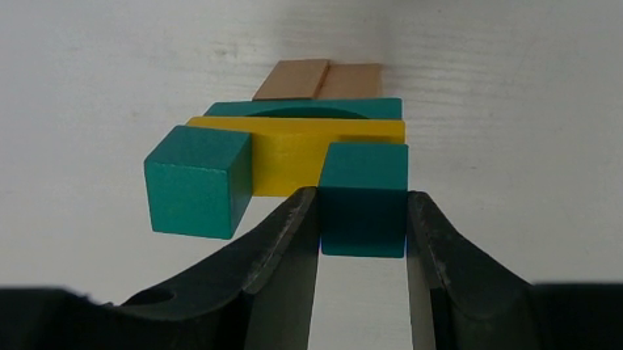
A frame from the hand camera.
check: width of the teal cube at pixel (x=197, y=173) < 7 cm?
Yes.
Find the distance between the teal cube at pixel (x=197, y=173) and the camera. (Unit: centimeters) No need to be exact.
The teal cube at pixel (x=197, y=173) sits about 14 cm away.
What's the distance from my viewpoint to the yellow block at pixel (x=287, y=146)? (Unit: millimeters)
I'd estimate 164 mm.
